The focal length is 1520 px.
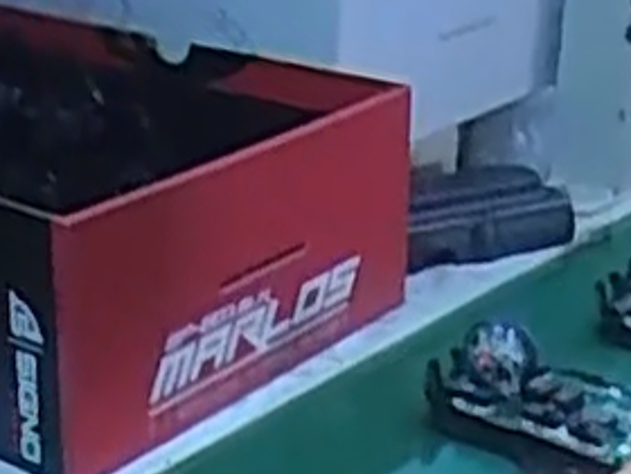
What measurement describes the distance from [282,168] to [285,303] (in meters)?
0.050

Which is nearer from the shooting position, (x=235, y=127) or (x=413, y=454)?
(x=413, y=454)

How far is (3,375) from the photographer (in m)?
0.469

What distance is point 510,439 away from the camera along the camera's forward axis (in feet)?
1.598

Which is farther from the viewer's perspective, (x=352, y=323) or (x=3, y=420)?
(x=352, y=323)

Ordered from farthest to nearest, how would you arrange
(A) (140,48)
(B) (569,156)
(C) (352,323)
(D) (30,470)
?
(B) (569,156) → (A) (140,48) → (C) (352,323) → (D) (30,470)

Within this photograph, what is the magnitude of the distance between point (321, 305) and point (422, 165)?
0.428 feet

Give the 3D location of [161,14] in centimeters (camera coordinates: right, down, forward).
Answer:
(-6.4, -9.3, 63.3)

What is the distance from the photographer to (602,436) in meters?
0.481

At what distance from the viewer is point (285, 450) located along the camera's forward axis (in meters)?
0.494

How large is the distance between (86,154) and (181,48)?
0.199ft

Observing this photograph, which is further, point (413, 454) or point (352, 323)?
point (352, 323)

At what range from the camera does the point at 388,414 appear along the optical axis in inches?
20.65

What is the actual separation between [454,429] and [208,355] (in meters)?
0.085

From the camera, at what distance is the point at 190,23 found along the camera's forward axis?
2.050 ft

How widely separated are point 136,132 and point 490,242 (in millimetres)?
157

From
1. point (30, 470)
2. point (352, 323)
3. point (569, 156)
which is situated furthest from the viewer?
point (569, 156)

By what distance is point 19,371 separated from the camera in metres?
0.464

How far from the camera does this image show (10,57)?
0.665m

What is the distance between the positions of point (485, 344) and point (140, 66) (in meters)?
0.216

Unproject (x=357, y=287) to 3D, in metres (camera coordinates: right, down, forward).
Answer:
(0.016, 0.019, 0.573)

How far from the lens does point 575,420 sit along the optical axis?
487 millimetres

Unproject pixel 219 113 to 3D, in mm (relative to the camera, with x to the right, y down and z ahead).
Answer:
(-39, -50, 620)
